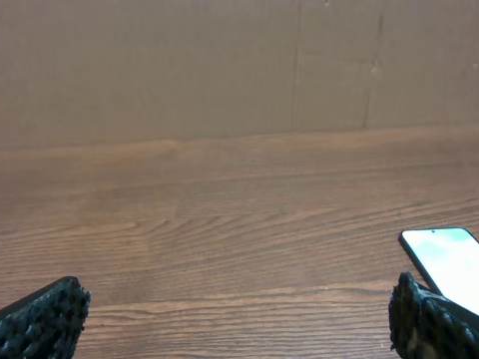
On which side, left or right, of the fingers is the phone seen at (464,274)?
right

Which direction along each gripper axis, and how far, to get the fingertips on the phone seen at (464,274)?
right by 20.9 centimeters, then down by 14.1 centimeters, then forward by 16.2 centimeters

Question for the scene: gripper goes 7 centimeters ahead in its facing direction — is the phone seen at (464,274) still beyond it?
yes

